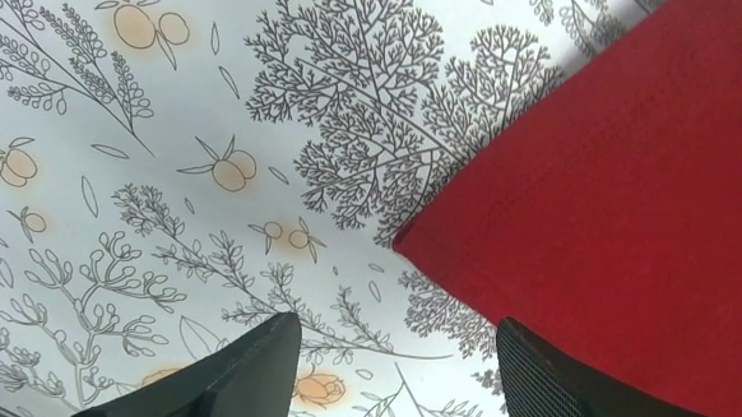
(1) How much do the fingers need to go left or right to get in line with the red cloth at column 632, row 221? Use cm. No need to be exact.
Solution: right by 8 cm
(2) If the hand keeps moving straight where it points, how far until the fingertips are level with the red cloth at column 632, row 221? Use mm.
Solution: roughly 39 mm
